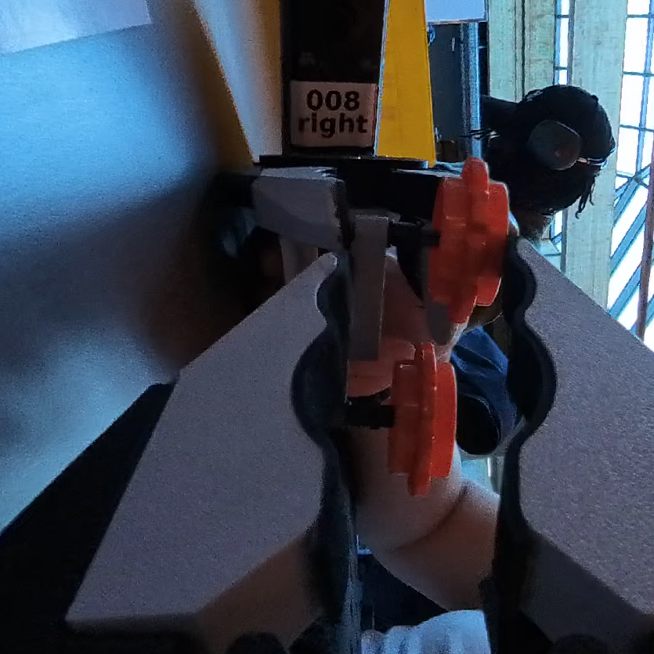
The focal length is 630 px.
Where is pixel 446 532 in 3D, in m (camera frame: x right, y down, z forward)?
(0.083, 0.133, 0.409)

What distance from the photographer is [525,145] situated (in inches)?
19.48

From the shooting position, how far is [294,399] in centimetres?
9.3

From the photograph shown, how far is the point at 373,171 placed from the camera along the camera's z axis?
0.252 metres

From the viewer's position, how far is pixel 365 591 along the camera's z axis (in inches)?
19.33

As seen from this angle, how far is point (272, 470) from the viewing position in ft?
0.270

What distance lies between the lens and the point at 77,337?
0.423 ft

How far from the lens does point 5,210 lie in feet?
0.357

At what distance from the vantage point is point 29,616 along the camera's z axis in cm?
7.1

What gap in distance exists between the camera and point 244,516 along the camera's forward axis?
0.253ft
